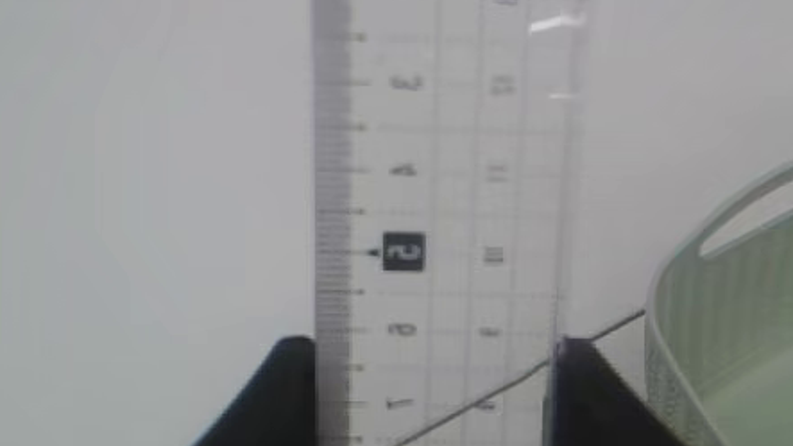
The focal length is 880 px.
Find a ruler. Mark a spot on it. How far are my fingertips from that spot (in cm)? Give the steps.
Where the fingertips would meet: pixel (435, 404), depth ≈ 12.0 cm
Ruler: pixel (444, 129), depth ≈ 10.7 cm
Ahead = object depth − fingertip depth = 10.7 − 12.0 = -1.3 cm
Right of the fingertips ≈ 0.1 cm
Down from the fingertips ≈ -3.7 cm
Total distance = √(ahead² + right² + down²) = √((-1.3)² + 0.1² + (-3.7)²) = 3.9 cm
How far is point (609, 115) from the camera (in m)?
0.475
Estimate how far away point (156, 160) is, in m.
0.477
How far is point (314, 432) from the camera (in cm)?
11.0
